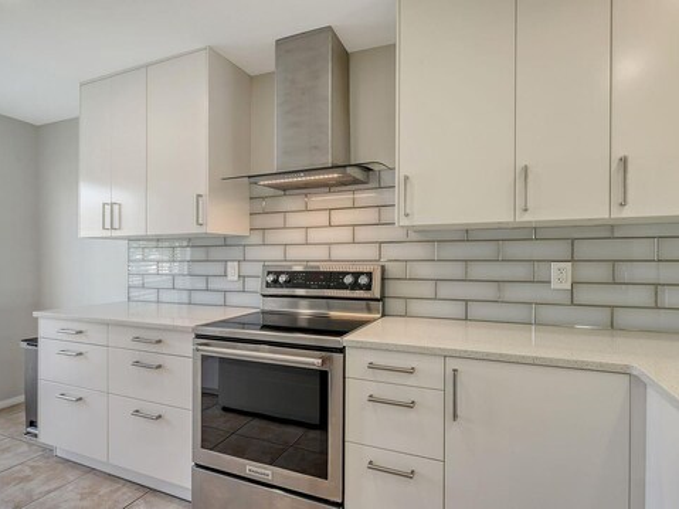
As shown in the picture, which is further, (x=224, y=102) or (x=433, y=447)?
(x=224, y=102)

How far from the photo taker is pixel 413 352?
4.71 ft

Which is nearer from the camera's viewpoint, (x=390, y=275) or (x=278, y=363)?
(x=278, y=363)

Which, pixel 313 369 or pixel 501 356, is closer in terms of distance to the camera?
pixel 501 356

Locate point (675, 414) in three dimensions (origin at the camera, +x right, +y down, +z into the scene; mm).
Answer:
(840, 402, 980)

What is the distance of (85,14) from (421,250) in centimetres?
203

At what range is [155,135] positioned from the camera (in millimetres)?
2251

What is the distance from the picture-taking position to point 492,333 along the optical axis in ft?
5.32

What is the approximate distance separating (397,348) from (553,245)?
37.0 inches

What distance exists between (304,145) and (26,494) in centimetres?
238

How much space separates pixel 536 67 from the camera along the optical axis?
59.3 inches

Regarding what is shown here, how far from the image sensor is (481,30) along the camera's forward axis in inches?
62.1

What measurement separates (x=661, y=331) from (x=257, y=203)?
215 cm

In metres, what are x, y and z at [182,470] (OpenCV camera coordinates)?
(-0.78, 1.07, 1.86)

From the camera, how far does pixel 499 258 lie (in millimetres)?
1889

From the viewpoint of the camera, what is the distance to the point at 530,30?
1.51 meters

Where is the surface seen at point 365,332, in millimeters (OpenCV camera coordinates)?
(107, 339, 1652)

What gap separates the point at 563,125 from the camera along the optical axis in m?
1.48

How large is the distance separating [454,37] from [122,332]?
7.07ft

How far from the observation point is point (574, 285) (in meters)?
1.78

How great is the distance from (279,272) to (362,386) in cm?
97

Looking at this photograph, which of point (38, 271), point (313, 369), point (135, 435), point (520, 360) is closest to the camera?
point (520, 360)

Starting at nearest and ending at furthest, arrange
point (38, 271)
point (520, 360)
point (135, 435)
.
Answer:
point (520, 360) < point (135, 435) < point (38, 271)
